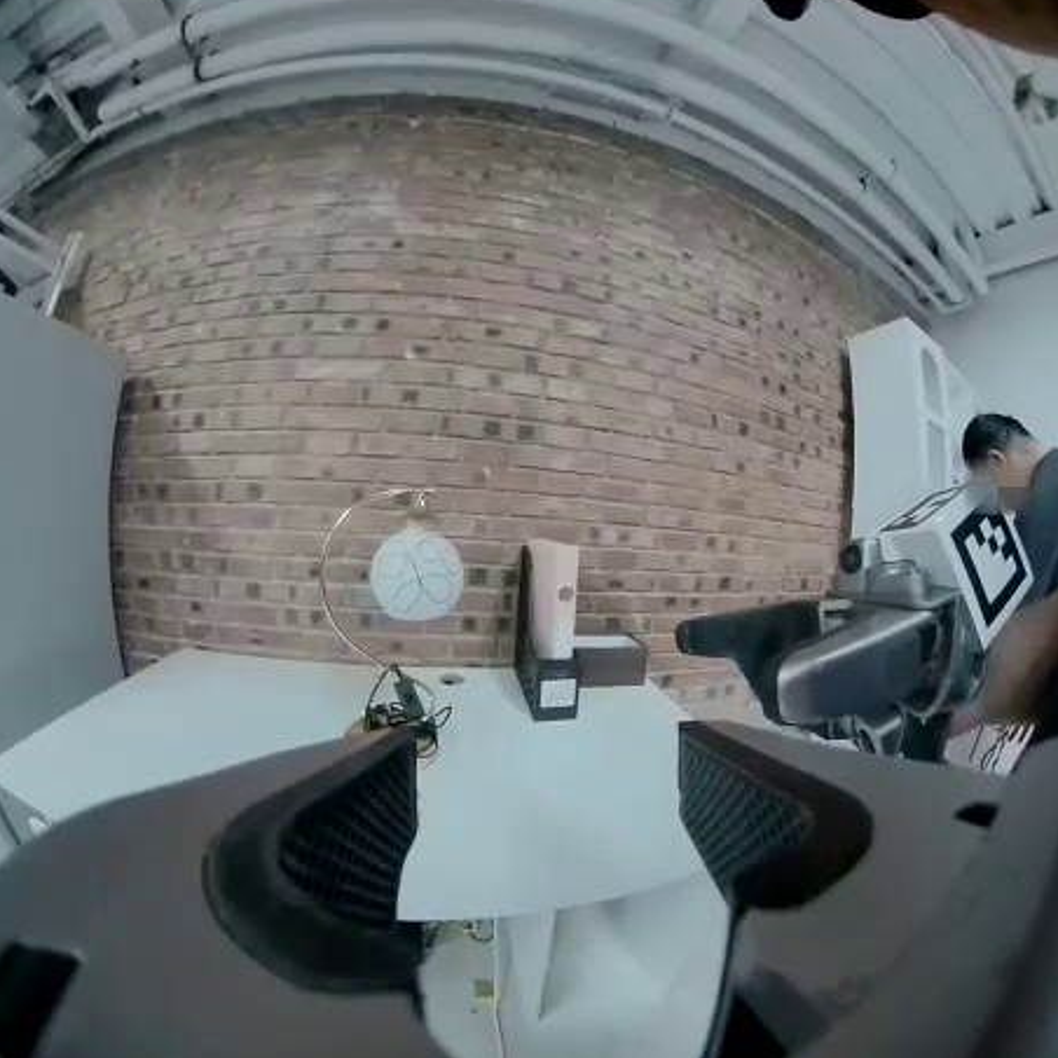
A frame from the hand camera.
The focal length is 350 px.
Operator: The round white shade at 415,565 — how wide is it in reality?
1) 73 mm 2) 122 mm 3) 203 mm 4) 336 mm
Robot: 2
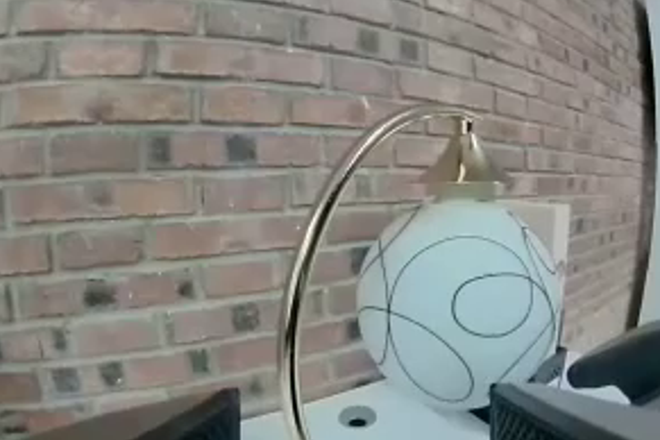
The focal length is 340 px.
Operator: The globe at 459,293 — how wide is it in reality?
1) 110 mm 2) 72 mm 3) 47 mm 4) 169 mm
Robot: 1
